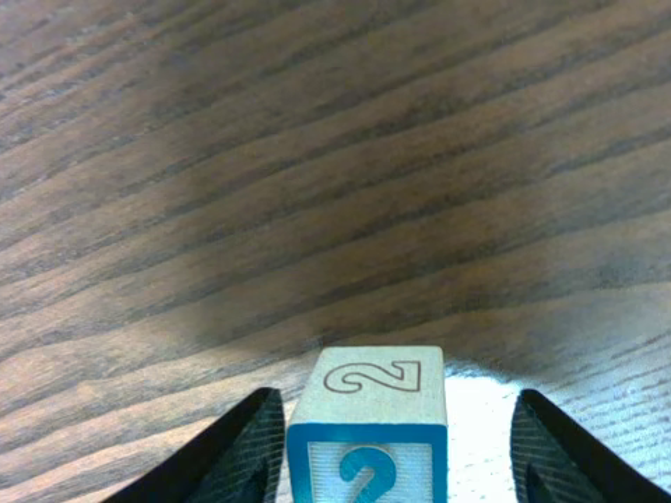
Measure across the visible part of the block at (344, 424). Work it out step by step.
Real size ≈ 2.8 cm
Edges: (290, 424), (446, 424)
Size in pixels = 446 - 290 = 156 px
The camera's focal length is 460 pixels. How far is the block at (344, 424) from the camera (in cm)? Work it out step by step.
Depth = focal length × real size / size in pixels = 460 × 2.8 / 156 = 8.3 cm
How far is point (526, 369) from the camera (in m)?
0.109
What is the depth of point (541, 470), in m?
0.077
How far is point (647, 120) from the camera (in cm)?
9.4
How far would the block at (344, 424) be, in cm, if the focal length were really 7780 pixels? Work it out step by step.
Depth = focal length × real size / size in pixels = 7780 × 2.8 / 156 = 139.6 cm
